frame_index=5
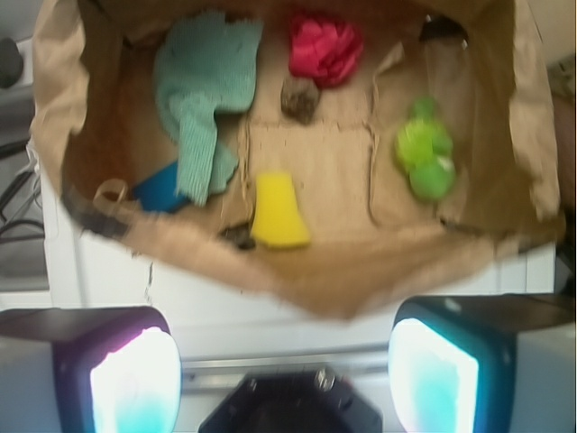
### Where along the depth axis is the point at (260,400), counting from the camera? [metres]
approx. 0.221 m

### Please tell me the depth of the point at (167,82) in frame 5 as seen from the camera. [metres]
approx. 0.238 m

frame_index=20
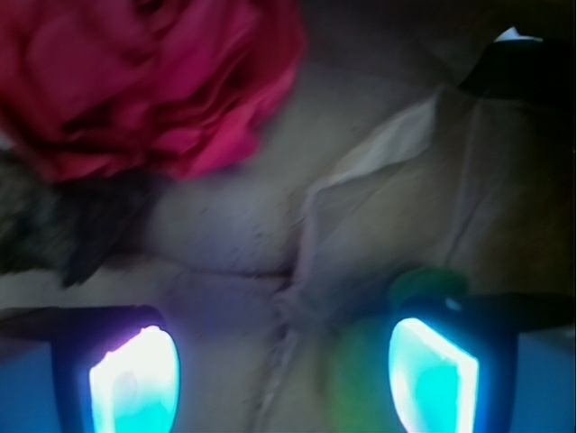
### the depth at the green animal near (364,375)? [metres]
approx. 0.094 m

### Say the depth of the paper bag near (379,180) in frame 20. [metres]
approx. 0.087 m

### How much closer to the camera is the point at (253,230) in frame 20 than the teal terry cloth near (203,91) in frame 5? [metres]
0.145 m

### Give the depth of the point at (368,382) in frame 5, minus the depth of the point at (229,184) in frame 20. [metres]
0.153 m

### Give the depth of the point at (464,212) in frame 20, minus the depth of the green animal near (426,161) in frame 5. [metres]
-0.138 m

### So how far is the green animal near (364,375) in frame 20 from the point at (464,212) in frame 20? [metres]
approx. 0.061 m

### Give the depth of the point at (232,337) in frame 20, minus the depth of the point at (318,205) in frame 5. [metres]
-0.161 m

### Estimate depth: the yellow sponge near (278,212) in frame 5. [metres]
approx. 0.234 m

